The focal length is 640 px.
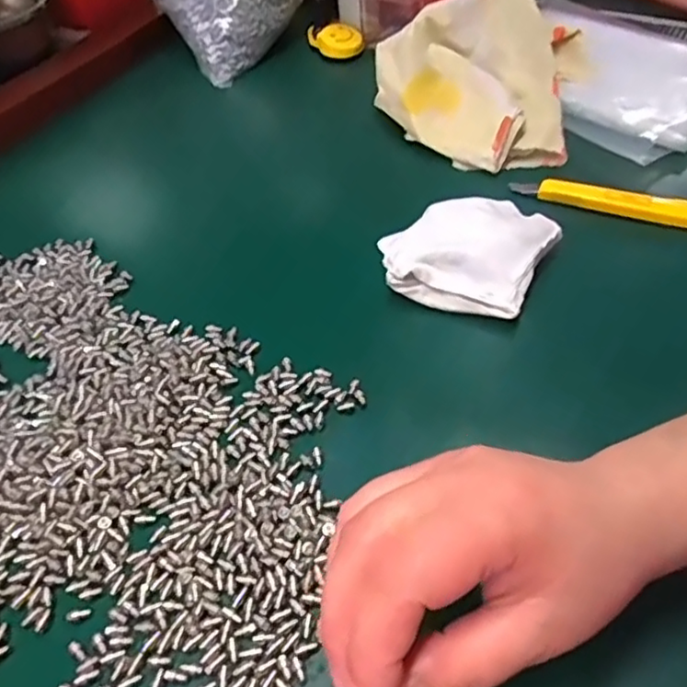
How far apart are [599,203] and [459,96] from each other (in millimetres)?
142

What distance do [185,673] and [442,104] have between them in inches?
16.74

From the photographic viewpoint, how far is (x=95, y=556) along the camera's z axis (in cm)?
30.3

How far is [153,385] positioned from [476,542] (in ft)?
0.784

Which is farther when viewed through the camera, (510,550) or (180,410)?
(180,410)

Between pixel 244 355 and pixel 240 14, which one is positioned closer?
pixel 244 355

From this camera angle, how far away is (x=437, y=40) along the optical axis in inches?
20.69

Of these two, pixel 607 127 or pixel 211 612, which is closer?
pixel 211 612

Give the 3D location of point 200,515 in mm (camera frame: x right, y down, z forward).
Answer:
(-69, 84, 312)

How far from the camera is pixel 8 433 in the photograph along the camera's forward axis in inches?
13.94

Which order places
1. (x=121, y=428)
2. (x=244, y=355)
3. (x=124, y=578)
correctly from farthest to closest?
(x=244, y=355) > (x=121, y=428) > (x=124, y=578)

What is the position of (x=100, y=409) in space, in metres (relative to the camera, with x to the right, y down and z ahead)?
(-0.132, 0.037, 0.355)

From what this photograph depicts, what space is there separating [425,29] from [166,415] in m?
0.377

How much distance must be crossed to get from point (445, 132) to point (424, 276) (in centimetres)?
16.3

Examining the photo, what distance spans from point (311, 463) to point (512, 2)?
0.418 meters

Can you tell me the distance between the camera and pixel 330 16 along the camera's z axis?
2.100 feet

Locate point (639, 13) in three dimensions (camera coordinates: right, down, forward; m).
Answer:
(0.307, -0.341, 0.650)

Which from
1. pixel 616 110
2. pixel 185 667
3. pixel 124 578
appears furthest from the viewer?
pixel 616 110

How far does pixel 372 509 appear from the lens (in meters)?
0.203

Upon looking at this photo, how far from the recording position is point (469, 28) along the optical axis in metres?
0.514

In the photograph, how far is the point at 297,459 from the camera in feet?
1.080

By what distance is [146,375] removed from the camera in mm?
373

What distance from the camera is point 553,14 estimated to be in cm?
64.2
